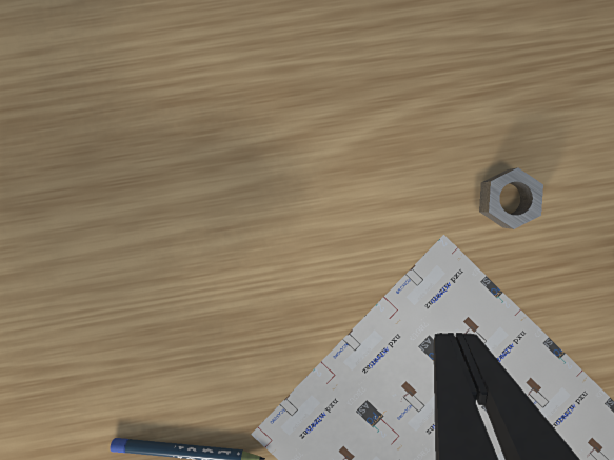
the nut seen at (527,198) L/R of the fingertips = right
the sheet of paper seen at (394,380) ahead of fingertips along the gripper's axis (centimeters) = 15.3
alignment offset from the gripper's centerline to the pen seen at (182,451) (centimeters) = 15.2 to the left / 18.8 down
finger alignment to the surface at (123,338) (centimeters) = 19.8 to the left / 11.4 down
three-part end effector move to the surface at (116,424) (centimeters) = 20.4 to the left / 17.5 down / 13.6 forward
